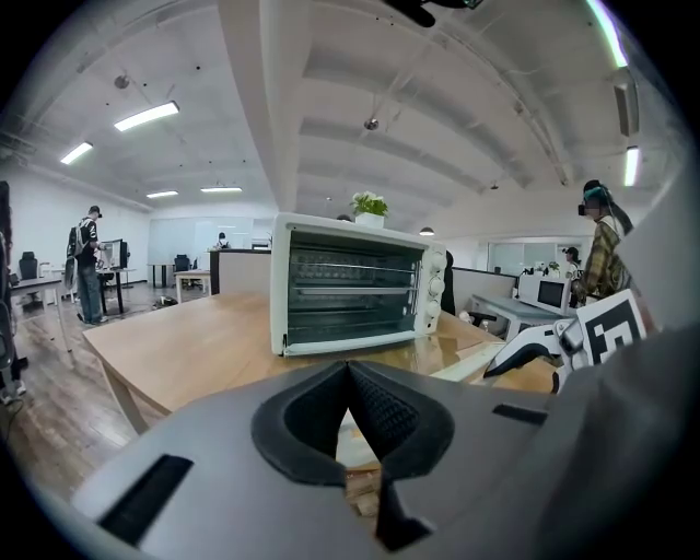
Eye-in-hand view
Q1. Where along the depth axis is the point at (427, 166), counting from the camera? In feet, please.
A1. 10.8 feet

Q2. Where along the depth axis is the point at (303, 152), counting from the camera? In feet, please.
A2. 10.8 feet

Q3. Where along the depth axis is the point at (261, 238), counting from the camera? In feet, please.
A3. 15.6 feet

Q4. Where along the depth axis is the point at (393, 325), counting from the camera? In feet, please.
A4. 1.5 feet

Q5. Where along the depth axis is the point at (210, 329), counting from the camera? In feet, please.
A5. 1.2 feet

